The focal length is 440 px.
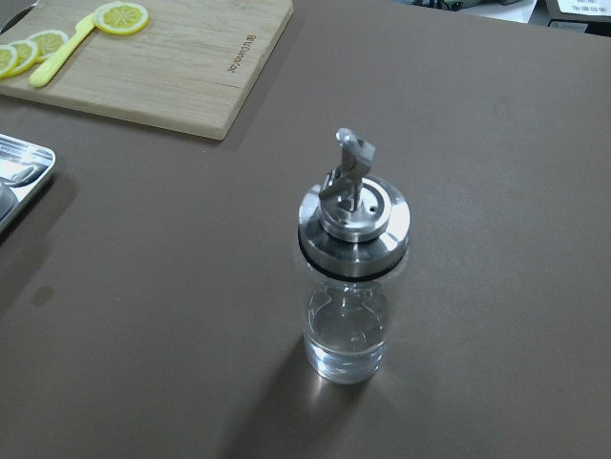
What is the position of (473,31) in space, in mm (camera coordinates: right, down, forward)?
(204, -242, 541)

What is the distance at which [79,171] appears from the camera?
435 millimetres

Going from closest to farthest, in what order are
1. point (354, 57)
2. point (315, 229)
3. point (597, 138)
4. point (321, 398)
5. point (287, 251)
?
1. point (315, 229)
2. point (321, 398)
3. point (287, 251)
4. point (597, 138)
5. point (354, 57)

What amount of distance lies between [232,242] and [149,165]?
0.417 feet

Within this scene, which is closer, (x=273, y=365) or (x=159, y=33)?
(x=273, y=365)

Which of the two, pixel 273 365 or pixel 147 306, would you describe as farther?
pixel 147 306

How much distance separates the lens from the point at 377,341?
26.7cm

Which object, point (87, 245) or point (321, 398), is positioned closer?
point (321, 398)

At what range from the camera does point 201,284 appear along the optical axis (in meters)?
0.364

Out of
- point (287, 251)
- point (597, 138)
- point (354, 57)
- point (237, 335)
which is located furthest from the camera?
point (354, 57)

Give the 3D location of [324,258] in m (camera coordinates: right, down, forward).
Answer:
(0.008, 0.013, 0.193)

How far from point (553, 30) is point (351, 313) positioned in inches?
20.04

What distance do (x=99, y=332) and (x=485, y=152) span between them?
38.2 cm

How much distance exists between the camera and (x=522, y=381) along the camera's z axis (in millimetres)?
316

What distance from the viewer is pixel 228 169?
1.416ft

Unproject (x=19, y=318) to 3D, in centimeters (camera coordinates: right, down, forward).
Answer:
(-23.0, 7.3, 35.2)

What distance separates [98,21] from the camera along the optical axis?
528 mm

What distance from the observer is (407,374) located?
0.321 m

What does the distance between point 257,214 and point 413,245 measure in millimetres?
141

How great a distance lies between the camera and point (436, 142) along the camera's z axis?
44.4 centimetres

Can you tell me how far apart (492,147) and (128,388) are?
0.388 metres

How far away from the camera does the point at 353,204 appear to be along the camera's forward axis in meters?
0.189

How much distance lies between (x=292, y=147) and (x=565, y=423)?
0.322m
